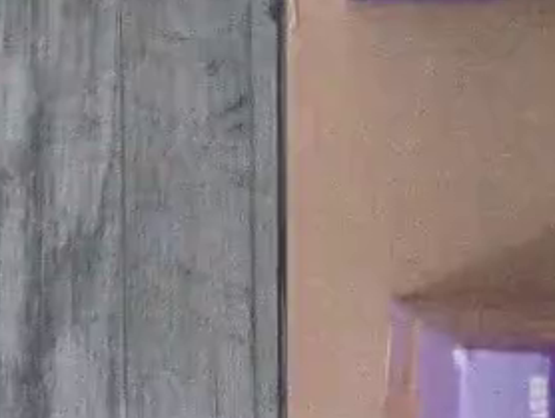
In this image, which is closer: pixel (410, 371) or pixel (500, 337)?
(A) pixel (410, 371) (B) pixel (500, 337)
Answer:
B
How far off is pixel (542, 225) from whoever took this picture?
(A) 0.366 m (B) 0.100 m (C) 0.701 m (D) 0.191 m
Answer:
A
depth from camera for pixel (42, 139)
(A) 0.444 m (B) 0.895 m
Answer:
A
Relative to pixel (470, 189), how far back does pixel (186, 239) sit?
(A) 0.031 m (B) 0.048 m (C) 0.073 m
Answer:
C
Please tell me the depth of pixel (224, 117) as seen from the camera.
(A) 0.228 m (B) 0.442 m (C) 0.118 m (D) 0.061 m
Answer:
B
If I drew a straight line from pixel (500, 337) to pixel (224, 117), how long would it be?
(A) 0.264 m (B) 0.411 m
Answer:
A
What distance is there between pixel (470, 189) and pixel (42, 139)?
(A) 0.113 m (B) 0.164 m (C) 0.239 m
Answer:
B
